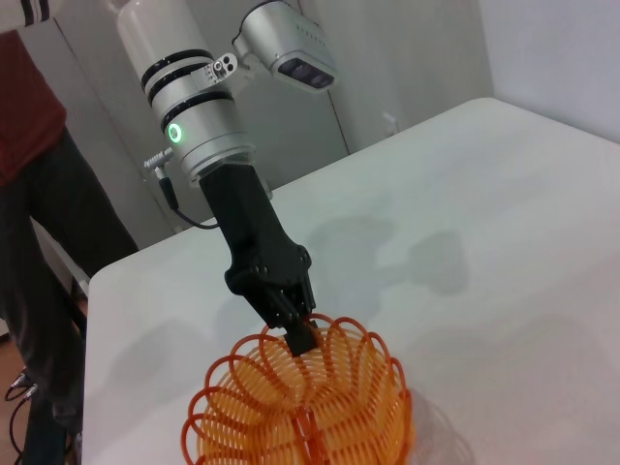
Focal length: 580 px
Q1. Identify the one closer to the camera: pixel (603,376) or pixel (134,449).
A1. Pixel (603,376) is closer to the camera.

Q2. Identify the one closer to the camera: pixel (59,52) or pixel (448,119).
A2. Pixel (448,119) is closer to the camera.

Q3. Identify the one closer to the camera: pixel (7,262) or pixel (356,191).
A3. Pixel (356,191) is closer to the camera.

